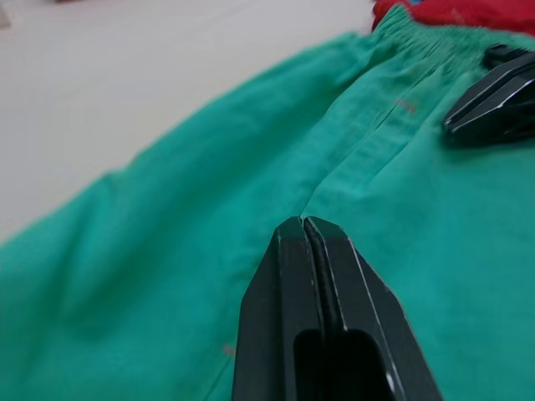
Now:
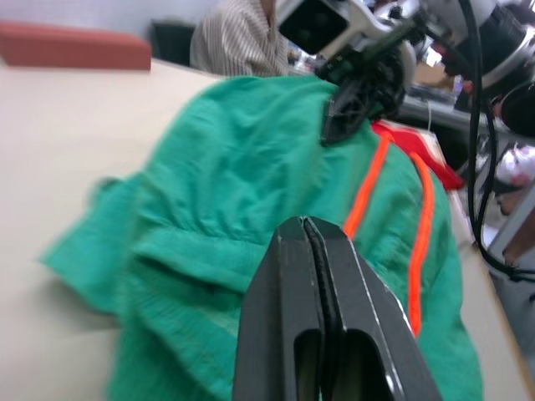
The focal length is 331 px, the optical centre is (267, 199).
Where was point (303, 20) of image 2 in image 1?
out of view
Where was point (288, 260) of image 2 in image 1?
on the gripper
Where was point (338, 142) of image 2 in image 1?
moved
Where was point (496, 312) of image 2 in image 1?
out of view
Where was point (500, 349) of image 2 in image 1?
out of view
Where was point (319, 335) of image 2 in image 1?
on the gripper
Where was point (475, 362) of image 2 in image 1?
out of view
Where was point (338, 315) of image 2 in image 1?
on the gripper
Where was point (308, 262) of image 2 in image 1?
on the gripper
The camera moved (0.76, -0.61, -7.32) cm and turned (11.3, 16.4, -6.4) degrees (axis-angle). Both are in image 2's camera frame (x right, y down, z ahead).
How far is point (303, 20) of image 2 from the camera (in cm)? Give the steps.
In image 1: out of view, so can't triangulate
Depth by eye ≈ 23.8 cm
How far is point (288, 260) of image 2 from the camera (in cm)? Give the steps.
In image 1: it moves with the camera, so can't triangulate
Depth by eye ≈ 6.8 cm
